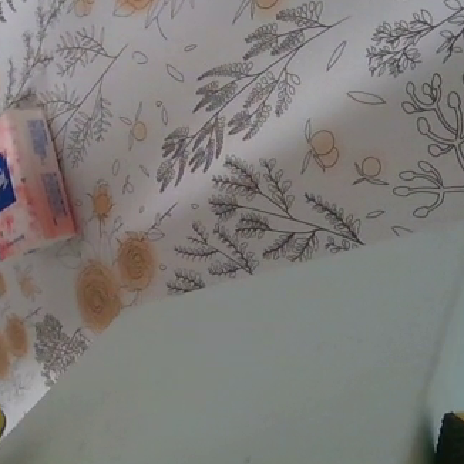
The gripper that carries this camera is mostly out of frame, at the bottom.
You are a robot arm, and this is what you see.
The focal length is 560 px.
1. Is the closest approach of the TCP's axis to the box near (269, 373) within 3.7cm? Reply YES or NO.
YES
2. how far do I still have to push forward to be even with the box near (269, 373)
2.9cm
